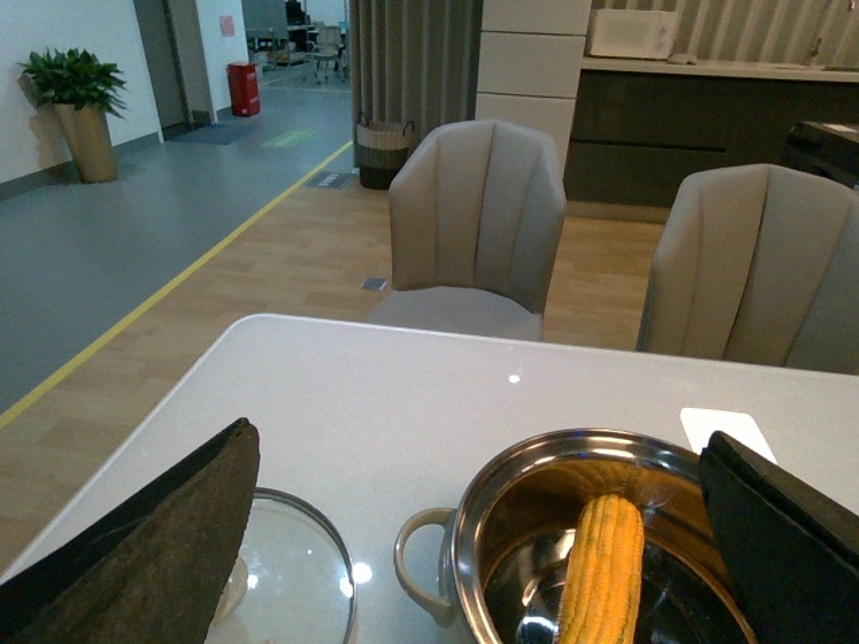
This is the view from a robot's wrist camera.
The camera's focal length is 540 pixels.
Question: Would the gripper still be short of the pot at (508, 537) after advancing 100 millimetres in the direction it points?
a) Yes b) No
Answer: a

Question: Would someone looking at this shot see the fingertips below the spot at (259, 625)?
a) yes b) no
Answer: b

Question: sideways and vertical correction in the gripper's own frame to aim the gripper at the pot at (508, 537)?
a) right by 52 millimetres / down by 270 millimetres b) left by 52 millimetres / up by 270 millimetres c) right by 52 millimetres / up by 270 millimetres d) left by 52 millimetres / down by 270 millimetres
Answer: a

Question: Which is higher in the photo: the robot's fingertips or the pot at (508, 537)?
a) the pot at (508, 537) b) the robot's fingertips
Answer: b

